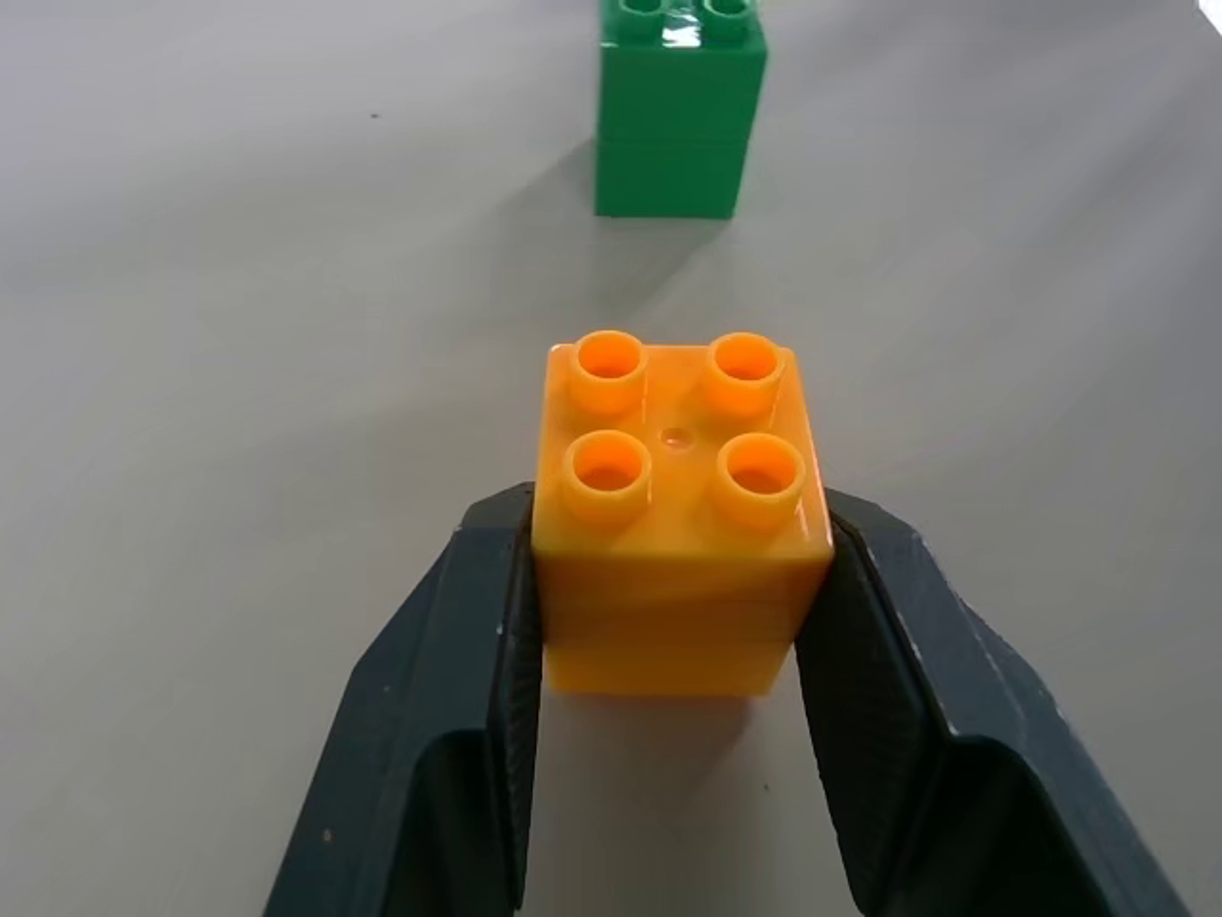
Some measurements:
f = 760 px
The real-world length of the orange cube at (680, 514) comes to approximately 4.4 centimetres.
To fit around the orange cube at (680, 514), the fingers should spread 3.1 centimetres.
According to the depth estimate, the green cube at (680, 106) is 15.6 centimetres from the camera.
